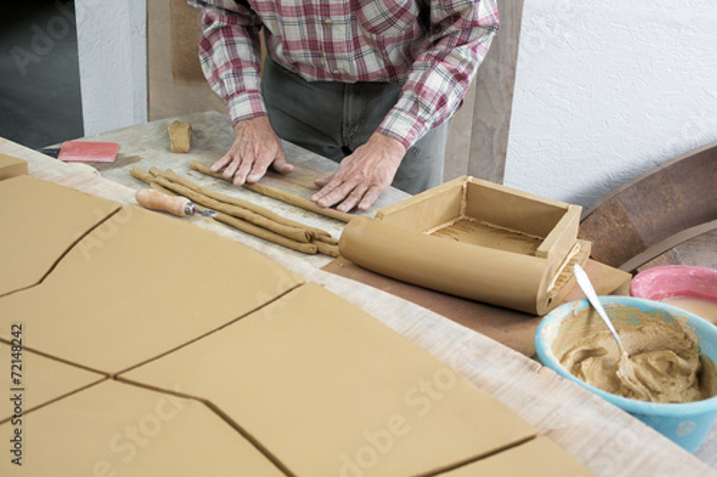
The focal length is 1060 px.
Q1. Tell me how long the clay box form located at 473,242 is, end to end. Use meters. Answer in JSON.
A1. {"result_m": 0.36}

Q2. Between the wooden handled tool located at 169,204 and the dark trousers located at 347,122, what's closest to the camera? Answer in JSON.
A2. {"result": "wooden handled tool"}

